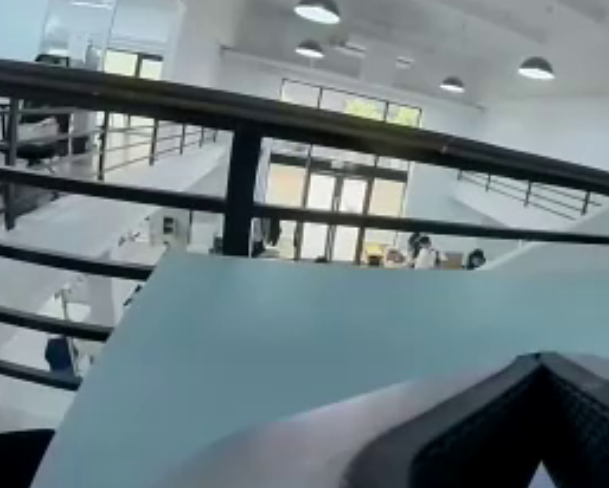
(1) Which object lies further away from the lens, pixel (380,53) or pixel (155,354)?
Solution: Pixel (380,53).
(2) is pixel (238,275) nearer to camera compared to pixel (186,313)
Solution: Nope.
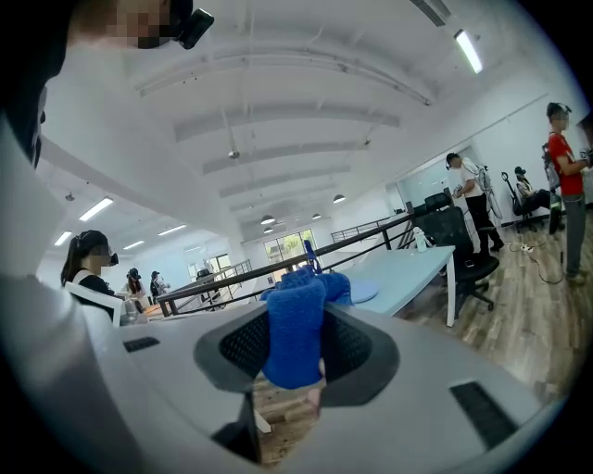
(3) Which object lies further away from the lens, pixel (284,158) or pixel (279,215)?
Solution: Pixel (279,215).
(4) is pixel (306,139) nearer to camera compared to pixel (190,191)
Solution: Nope.
